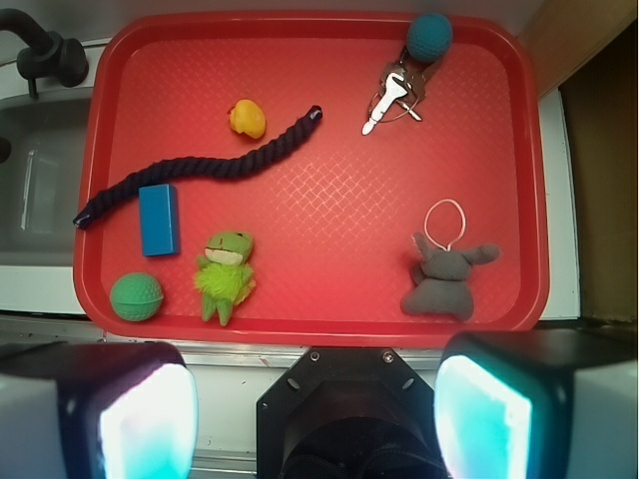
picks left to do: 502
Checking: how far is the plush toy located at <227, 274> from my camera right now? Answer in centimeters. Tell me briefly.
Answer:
It's roughly 26.6 cm from the lens.
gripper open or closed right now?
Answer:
The gripper is open.
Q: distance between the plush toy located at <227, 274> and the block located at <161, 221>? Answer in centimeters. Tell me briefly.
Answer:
The distance is about 7.9 cm.
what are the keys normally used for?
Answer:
They're normally used to open and close locks.
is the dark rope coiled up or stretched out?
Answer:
stretched out, slightly curved
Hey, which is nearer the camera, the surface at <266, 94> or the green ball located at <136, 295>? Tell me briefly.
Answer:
That would be the green ball located at <136, 295>.
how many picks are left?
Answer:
There are 502 picks left.
